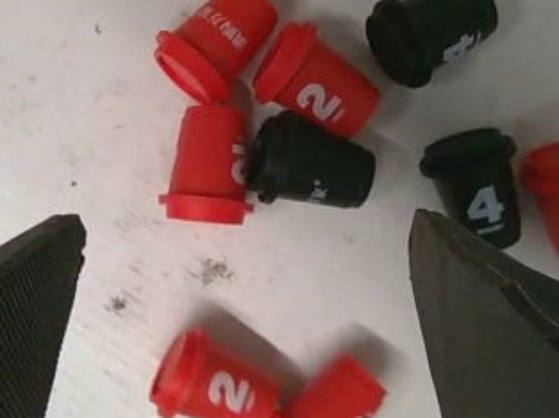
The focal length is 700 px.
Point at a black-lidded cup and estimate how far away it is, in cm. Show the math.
Position in the image: (299, 161)
Edge pixels: (248, 155), (373, 162)
Size in the image = √((373 - 248)² + (162 - 155)²) = 125 px
Real size ≈ 4.7 cm
Distance = focal length · real size / size in the image = 700 · 4.7 / 125 = 26.3 cm
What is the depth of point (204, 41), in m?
0.256
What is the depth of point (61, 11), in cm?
28.6
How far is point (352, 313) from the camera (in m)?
0.289
